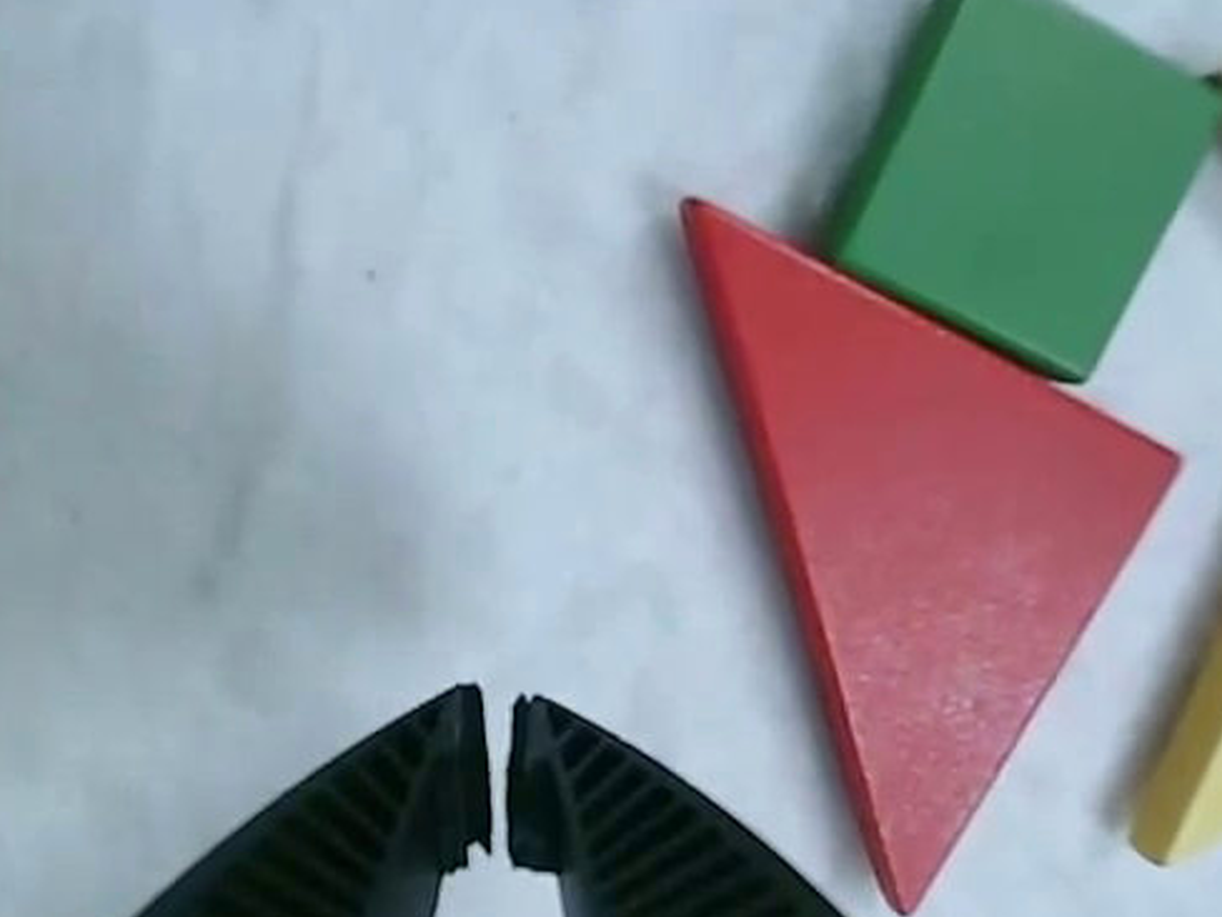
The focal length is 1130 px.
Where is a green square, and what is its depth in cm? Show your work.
Pixel: (1032, 156)
Endpoints: (890, 102), (1159, 241)
Span in the image = sqrt((1159 - 890)^2 + (241 - 102)^2) = 303 px
Physical span ≈ 3.5 cm
Depth = focal length * physical span / span in the image = 1130 * 3.5 / 303 = 13.1 cm
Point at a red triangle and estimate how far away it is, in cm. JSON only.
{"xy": [955, 507], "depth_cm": 13.7}
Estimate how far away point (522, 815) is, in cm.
12.1
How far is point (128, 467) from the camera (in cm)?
13.7
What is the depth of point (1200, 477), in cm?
14.6
